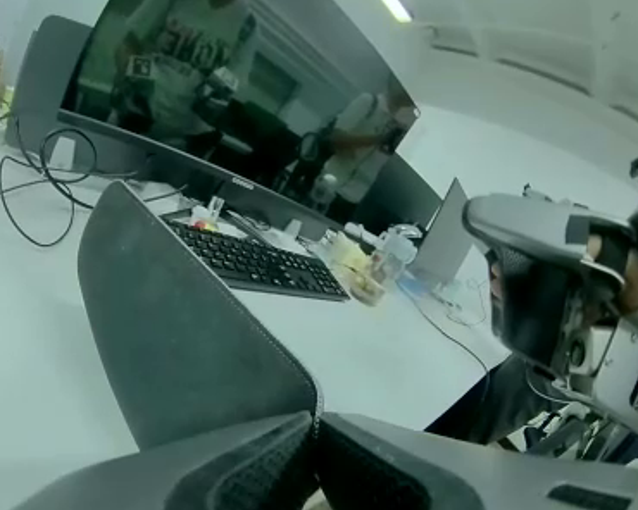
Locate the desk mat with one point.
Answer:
(183, 333)

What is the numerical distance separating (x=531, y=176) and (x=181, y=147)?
121.16 inches

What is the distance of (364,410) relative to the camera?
0.258 meters

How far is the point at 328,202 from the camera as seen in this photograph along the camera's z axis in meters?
0.603

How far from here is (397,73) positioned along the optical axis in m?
3.347

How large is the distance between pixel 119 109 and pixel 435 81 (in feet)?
13.261

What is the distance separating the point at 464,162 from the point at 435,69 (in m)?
1.638

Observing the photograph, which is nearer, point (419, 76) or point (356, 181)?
point (356, 181)

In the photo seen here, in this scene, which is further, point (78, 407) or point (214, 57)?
point (214, 57)

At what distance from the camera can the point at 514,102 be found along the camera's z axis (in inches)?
96.04

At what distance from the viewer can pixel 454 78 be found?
2969 millimetres

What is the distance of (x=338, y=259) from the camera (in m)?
0.774

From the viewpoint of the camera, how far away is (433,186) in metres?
2.874

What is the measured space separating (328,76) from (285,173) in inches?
7.58

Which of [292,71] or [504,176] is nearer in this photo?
[292,71]

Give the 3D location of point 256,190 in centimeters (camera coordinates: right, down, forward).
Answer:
(-11.6, -12.3, 47.8)

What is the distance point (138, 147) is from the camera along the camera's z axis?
32.4 cm

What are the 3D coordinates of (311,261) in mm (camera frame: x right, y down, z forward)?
(-16, 12, 552)
